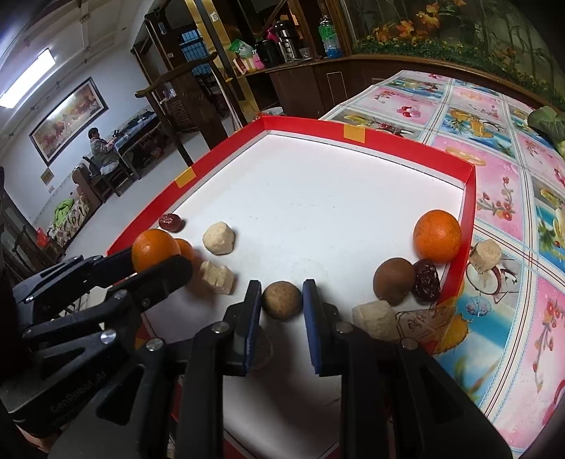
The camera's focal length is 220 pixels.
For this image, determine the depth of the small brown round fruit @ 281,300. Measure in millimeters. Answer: 111 millimeters.
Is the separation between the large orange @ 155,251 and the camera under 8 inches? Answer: Yes.
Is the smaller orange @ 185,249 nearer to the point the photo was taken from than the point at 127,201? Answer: Yes.
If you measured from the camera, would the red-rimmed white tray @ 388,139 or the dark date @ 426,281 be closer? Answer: The dark date.
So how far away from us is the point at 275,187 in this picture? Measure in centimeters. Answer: 19.8 centimeters.
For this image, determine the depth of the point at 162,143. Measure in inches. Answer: 130.0 inches.
